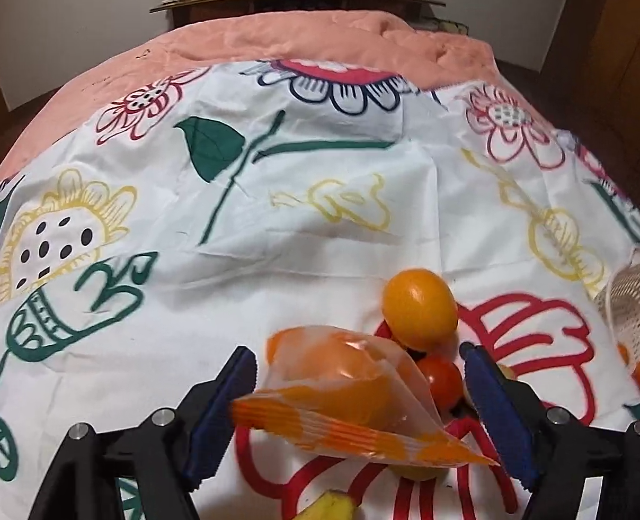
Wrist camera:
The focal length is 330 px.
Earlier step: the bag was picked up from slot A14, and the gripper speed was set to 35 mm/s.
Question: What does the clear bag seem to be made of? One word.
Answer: Plastic

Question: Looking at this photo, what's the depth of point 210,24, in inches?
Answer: Point 210,24 sits about 34 inches away.

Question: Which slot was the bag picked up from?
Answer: The bag was picked up from slot A14.

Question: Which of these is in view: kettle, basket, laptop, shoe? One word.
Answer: Basket

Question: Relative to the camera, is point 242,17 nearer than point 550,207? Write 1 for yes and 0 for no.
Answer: 0

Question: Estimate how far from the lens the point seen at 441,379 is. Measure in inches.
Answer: Approximately 5 inches.

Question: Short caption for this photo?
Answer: Gripper over produce on floral cloth

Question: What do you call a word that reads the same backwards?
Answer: A palindrome

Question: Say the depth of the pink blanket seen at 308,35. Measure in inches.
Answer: The depth is 25 inches.

